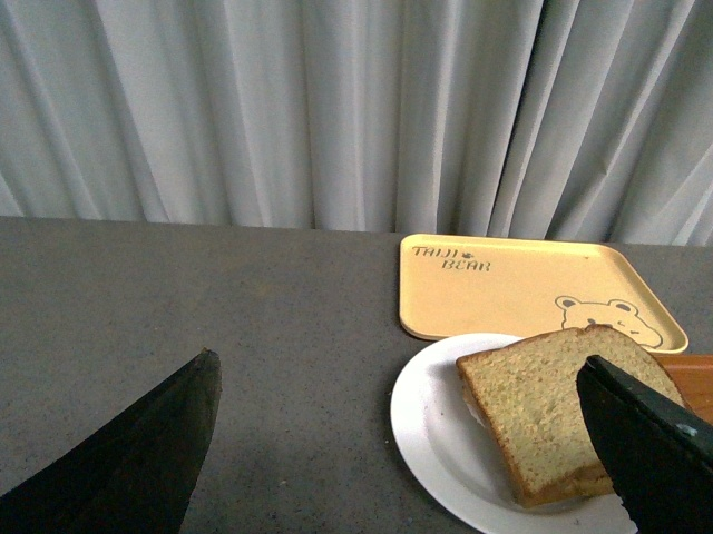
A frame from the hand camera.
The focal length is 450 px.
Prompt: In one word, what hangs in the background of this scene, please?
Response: Curtains

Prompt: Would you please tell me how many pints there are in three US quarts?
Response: There are six US pints in three US quarts.

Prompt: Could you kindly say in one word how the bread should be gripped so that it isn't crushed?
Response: Gently

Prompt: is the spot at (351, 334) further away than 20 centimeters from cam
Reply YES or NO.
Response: YES

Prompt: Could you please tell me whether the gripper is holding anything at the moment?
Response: The gripper's jaws are wide open and it does not appear to be holding anything.

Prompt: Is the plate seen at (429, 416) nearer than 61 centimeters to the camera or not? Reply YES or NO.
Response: YES

